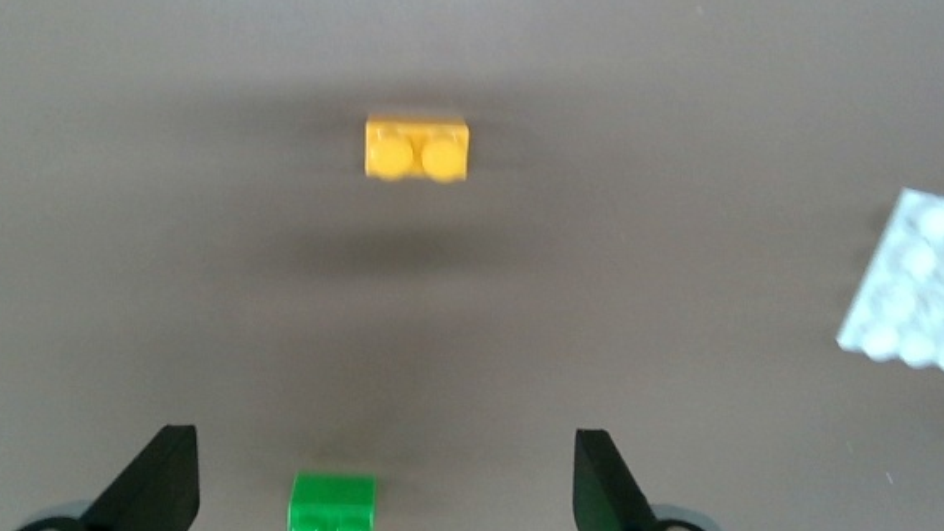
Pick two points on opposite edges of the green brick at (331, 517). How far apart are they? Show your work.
Actual size: about 6.1 cm
Edge pixels: (289, 515), (373, 520)
Size in the image = sqrt((373 - 289)^2 + (520 - 515)^2) = 84 px
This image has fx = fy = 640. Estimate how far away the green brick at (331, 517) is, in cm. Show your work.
Depth = focal length * actual size / size in the image = 640 * 6.1 / 84 = 46.5 cm
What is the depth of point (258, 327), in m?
0.46
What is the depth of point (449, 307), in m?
0.46
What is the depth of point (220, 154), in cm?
41.8
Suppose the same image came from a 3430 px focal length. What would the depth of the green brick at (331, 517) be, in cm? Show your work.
Depth = focal length * actual size / size in the image = 3430 * 6.1 / 84 = 249.1 cm
